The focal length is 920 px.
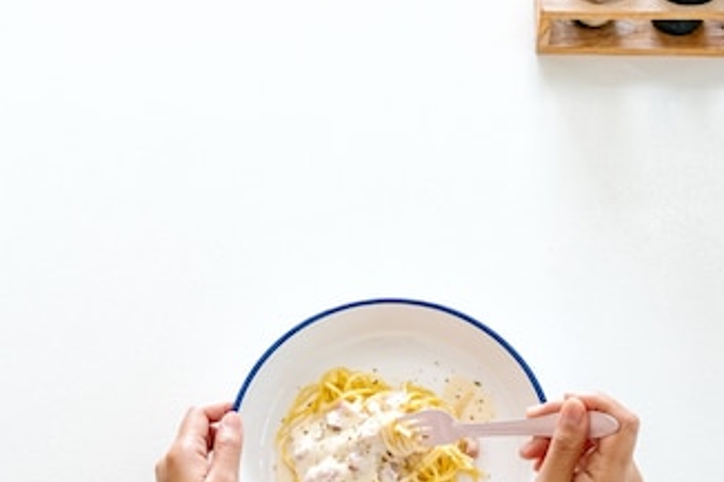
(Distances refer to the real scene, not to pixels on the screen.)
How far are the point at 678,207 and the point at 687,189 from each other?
3 centimetres

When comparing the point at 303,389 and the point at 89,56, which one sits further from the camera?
the point at 89,56

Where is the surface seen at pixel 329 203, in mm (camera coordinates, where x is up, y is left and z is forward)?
(49, 42, 1222)

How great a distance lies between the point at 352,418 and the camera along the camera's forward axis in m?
1.05

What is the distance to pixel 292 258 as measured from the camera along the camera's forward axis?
47.0 inches

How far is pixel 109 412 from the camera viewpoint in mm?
1129

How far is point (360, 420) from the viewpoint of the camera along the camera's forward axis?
104cm

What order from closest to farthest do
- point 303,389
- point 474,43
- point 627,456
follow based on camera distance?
point 627,456 → point 303,389 → point 474,43

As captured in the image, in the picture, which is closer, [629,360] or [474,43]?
[629,360]

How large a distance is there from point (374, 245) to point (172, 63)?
41 centimetres

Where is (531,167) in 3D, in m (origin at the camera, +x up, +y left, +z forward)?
(0.10, -0.23, 1.23)

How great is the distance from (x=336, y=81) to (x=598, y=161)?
376mm

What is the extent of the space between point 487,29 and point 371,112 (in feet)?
0.68

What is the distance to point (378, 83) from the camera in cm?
130

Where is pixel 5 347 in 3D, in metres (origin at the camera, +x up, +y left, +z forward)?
(-0.14, 0.45, 1.18)

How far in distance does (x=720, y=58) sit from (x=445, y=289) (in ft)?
1.67

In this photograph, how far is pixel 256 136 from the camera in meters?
1.27

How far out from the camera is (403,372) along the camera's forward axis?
3.62 ft

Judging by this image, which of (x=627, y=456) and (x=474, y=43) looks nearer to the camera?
(x=627, y=456)

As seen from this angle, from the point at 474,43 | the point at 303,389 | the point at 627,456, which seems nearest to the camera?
the point at 627,456

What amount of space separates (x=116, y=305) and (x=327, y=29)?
0.49m

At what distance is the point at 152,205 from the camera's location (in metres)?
1.24

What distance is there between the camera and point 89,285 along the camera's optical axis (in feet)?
3.94
